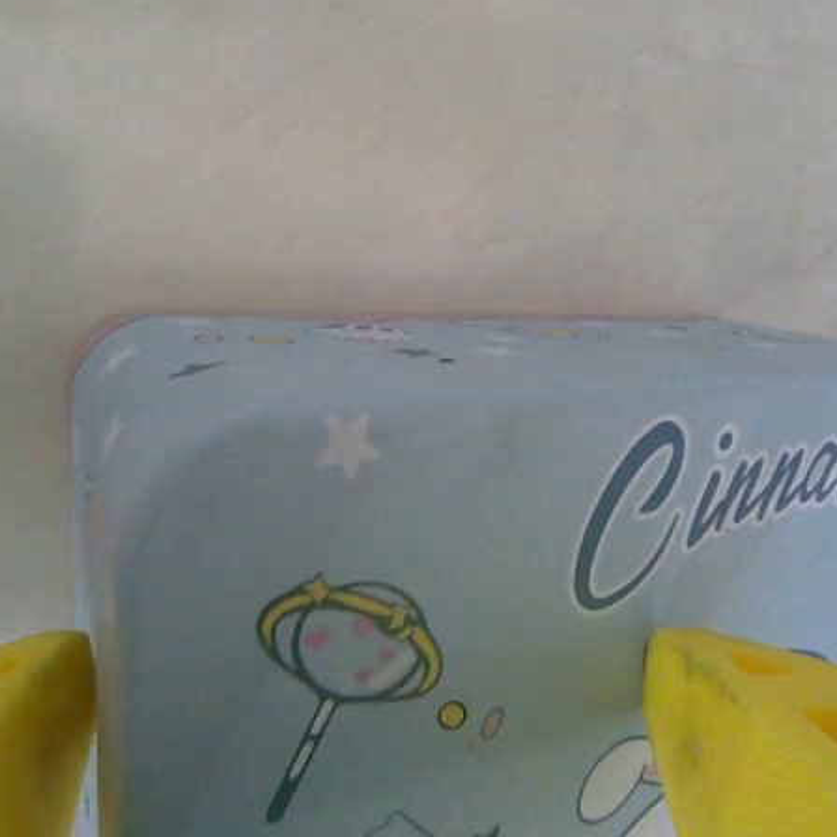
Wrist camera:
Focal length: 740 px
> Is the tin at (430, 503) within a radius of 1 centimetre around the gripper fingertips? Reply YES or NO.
NO.
